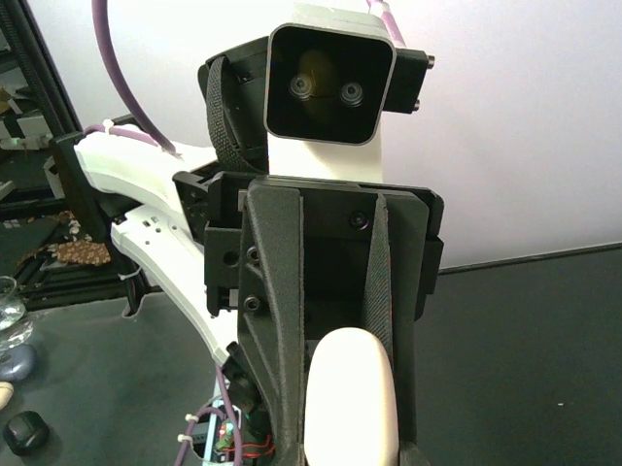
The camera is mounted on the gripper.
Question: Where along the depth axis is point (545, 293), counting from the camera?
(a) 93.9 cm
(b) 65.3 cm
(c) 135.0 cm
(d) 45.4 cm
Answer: b

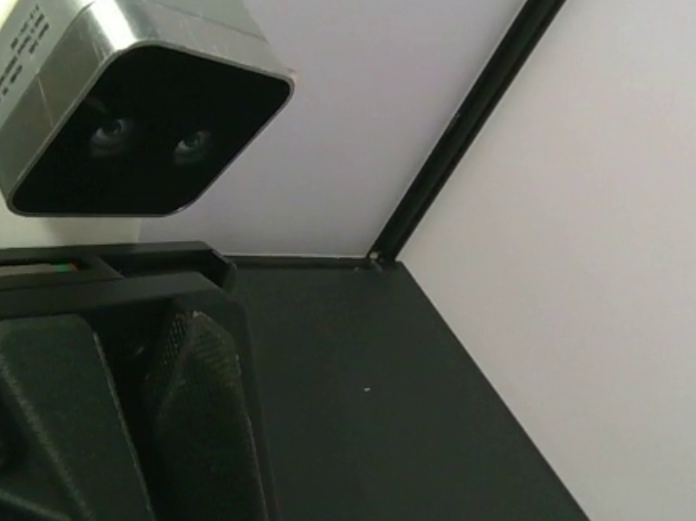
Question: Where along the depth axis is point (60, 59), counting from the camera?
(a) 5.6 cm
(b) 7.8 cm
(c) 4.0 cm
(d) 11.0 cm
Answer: d

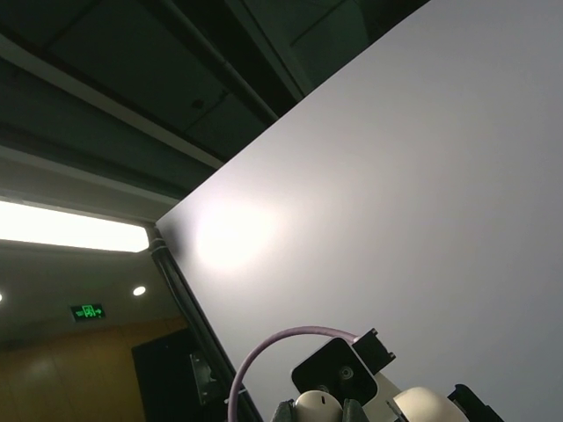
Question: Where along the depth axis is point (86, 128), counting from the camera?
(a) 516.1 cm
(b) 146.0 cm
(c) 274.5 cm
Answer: c

